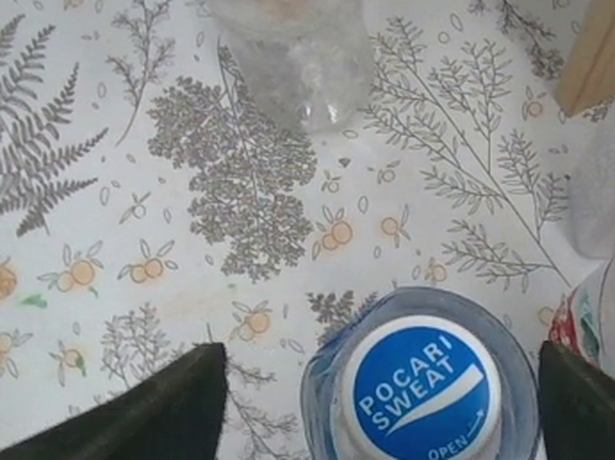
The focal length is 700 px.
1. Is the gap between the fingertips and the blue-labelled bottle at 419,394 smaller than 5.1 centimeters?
yes
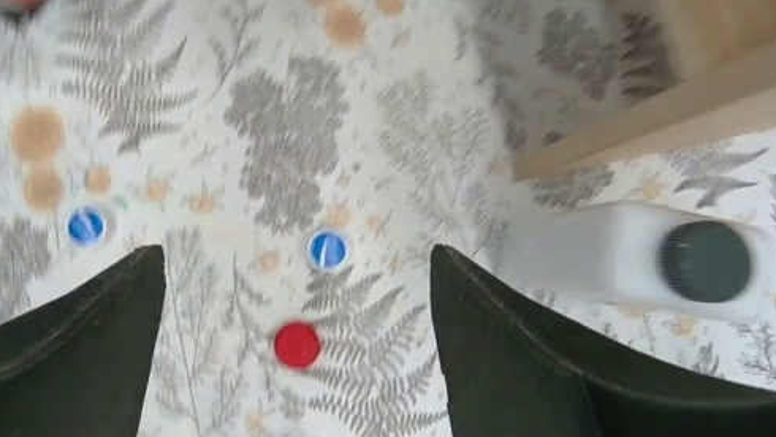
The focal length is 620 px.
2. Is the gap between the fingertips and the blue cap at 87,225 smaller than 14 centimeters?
no
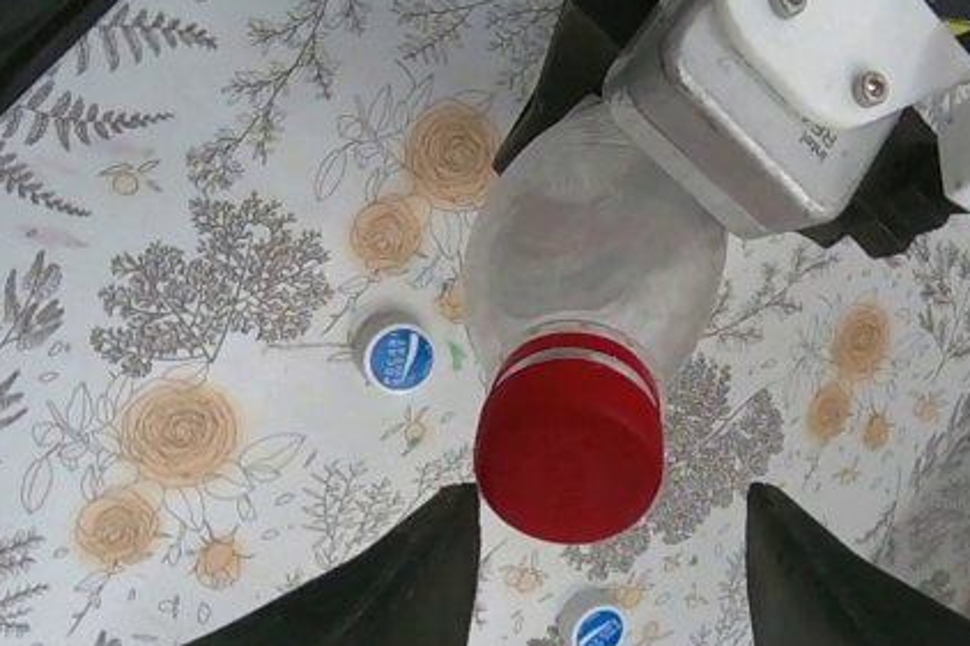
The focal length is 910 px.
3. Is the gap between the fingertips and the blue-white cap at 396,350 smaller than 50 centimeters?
yes
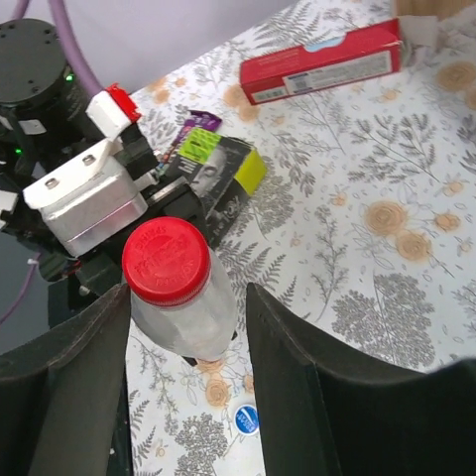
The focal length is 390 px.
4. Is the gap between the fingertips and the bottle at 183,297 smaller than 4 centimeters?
yes
